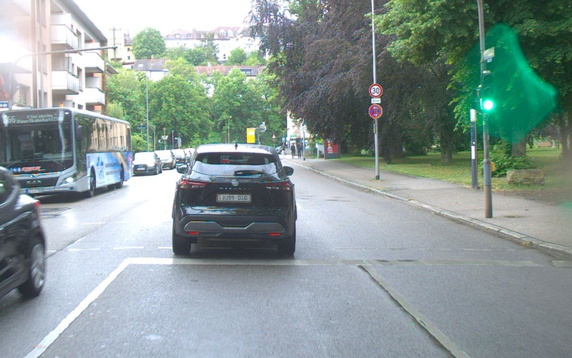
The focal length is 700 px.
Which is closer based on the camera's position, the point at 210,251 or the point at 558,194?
the point at 210,251

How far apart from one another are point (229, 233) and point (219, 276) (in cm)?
74

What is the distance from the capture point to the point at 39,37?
40.2 meters

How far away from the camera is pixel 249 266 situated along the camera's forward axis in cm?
936

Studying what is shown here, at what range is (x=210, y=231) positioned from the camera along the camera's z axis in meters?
9.42

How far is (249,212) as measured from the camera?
945 cm

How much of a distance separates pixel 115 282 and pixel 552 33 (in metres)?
21.0

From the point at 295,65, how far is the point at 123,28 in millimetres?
30052

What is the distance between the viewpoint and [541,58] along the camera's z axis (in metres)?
25.2

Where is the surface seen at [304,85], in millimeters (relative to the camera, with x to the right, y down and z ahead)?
(1496, -7050, 55369)

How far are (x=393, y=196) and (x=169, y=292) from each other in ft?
52.4

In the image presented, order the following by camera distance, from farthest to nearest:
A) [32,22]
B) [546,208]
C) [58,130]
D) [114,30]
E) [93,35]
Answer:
1. [93,35]
2. [32,22]
3. [114,30]
4. [58,130]
5. [546,208]

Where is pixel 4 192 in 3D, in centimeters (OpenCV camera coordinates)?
(-283, 13, 694)

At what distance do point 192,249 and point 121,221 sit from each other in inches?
207

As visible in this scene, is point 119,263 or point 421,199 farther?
point 421,199

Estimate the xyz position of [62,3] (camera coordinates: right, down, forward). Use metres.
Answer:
(-15.53, -11.60, 47.57)

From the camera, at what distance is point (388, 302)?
7.20 m

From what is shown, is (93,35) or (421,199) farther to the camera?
(93,35)

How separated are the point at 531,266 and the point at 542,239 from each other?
2.67 metres

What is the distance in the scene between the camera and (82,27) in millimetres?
55325

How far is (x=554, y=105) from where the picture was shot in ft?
86.3

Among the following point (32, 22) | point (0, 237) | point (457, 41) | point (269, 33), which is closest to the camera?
point (0, 237)

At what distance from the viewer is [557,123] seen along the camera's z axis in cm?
2966
